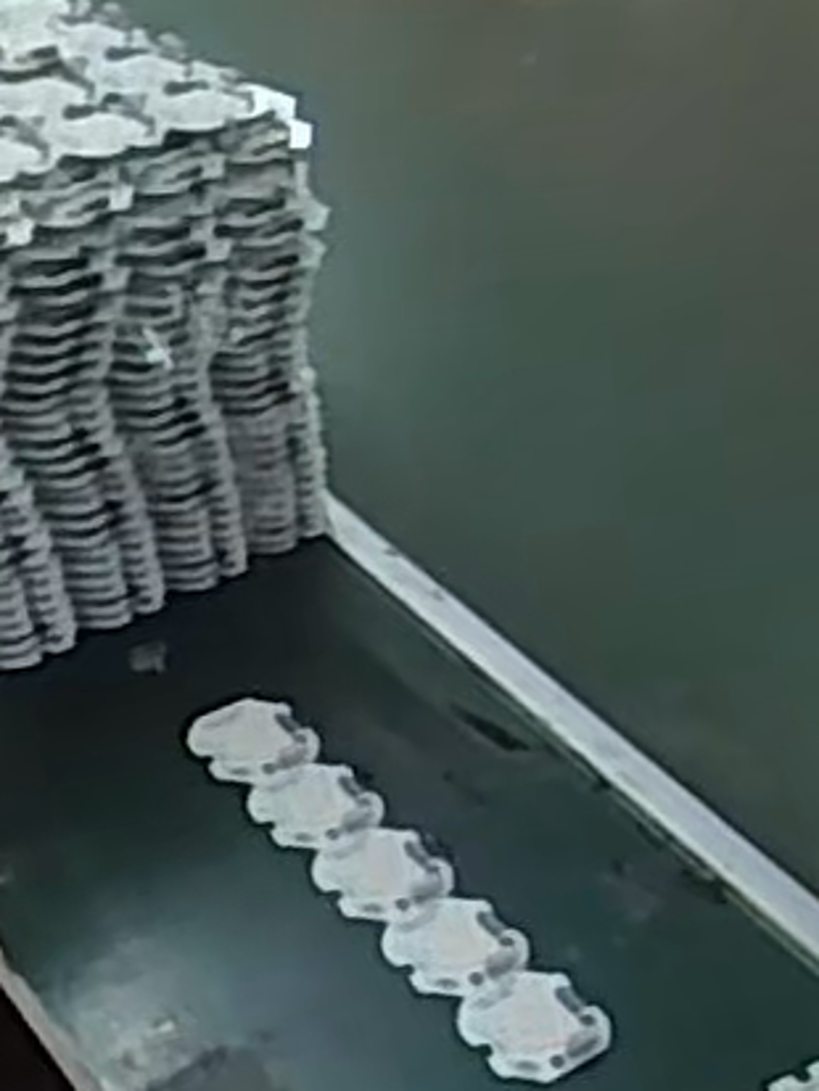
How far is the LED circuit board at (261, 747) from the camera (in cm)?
78.5
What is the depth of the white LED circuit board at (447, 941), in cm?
70.0
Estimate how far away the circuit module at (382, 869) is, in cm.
73.0
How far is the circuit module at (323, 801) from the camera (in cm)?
75.9
